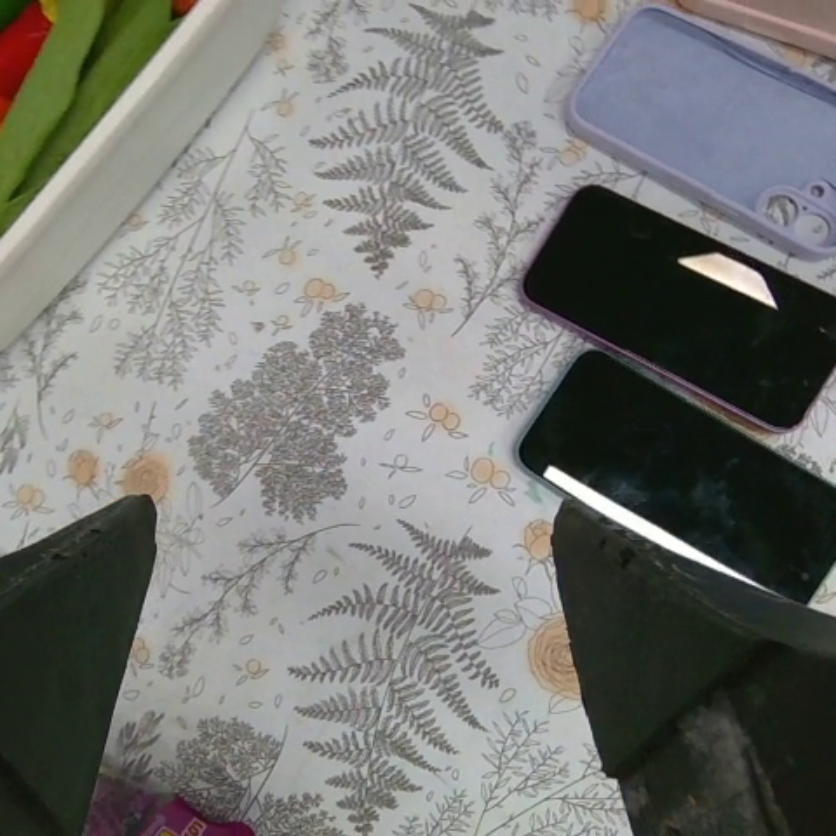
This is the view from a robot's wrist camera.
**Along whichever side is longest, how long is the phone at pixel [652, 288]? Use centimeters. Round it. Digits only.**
15

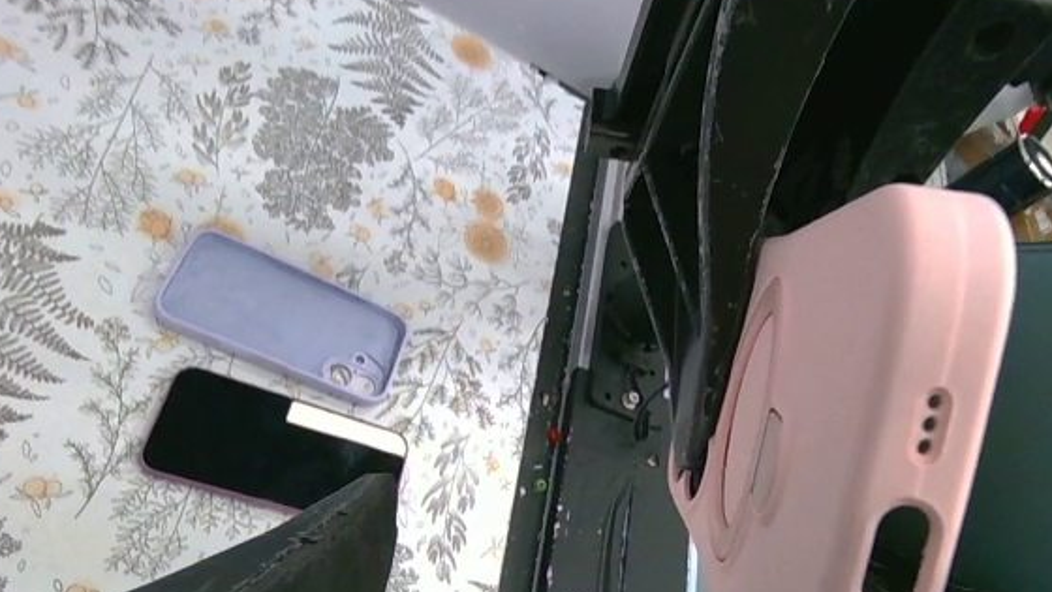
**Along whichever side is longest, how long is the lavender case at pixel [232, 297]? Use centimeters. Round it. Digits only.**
15

